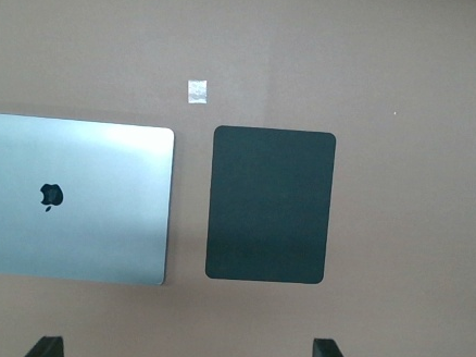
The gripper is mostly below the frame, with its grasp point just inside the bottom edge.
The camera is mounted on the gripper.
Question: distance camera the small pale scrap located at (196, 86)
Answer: 55 cm.

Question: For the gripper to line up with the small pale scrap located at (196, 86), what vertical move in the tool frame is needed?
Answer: 16 cm up.

